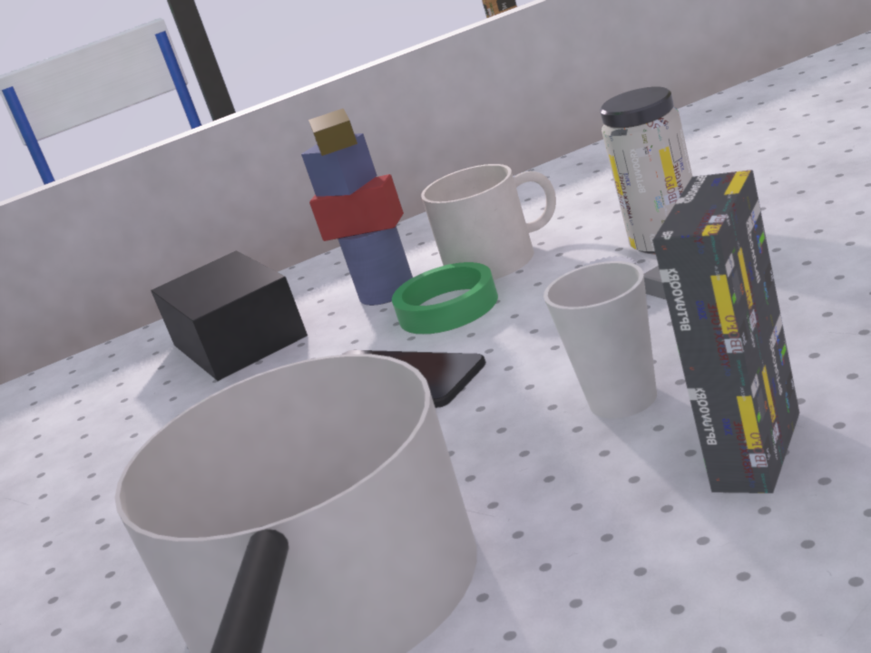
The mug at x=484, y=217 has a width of 12.6 cm.
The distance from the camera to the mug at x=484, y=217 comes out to 112.8 cm.
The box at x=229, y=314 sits 111.9 cm from the camera.
